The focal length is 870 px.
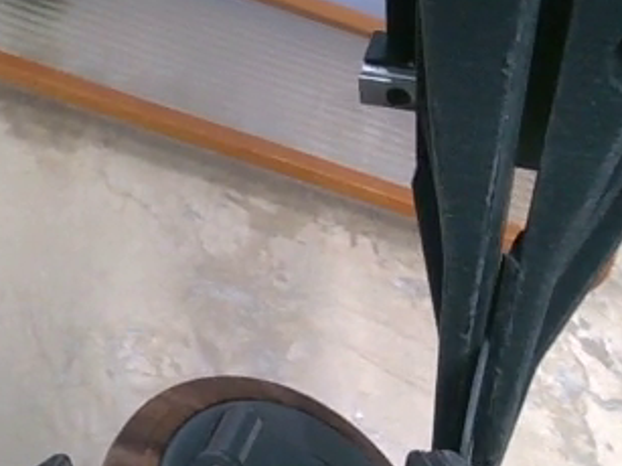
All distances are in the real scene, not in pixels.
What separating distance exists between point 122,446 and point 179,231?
0.833 feet

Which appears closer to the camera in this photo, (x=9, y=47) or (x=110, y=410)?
(x=110, y=410)

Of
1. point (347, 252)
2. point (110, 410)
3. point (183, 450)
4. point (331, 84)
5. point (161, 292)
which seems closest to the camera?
point (183, 450)

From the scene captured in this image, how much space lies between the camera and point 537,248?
0.504 feet

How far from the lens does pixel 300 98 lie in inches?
21.43

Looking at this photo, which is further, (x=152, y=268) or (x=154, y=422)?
(x=152, y=268)

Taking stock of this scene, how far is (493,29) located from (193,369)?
0.275 metres

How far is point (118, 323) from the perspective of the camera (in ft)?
1.311

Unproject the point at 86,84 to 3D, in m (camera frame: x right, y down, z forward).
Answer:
(-0.122, -0.079, 0.480)

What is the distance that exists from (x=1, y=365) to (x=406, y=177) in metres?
0.259

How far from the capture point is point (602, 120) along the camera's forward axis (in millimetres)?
148

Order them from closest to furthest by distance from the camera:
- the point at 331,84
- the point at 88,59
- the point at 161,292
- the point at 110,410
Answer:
the point at 110,410 → the point at 161,292 → the point at 88,59 → the point at 331,84

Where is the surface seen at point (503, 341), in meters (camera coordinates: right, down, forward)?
(0.035, 0.020, 0.157)

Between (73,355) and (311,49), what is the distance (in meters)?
0.289

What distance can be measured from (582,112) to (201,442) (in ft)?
0.382

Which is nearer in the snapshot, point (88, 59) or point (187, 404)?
point (187, 404)

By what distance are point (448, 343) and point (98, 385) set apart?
24.7cm

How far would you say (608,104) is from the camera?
0.483 feet

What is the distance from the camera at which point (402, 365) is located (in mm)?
430

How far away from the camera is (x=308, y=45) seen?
58.8 centimetres

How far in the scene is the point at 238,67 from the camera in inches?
21.53

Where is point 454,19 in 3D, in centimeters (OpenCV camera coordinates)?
(2.4, -3.5, 15.0)

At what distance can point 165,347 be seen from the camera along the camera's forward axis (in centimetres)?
39.7
